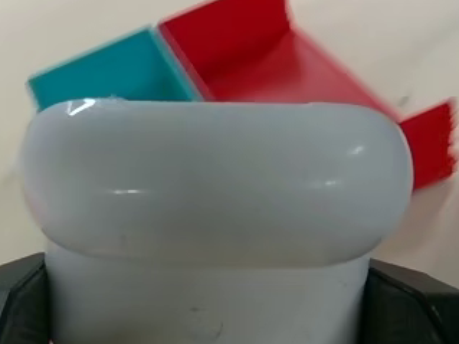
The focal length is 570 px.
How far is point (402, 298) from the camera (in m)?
0.08
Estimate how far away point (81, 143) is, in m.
0.08
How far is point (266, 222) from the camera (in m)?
0.08
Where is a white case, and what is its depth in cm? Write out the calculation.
Position in the image: (213, 251)
Edges: (44, 249), (368, 255)
Span in pixels = √((368 − 44)² + (255 − 249)²) = 324 px
Actual span ≈ 4.9 cm
Distance from the camera = focal length × actual span ÷ span in pixels = 570 × 4.9 ÷ 324 = 8.6 cm
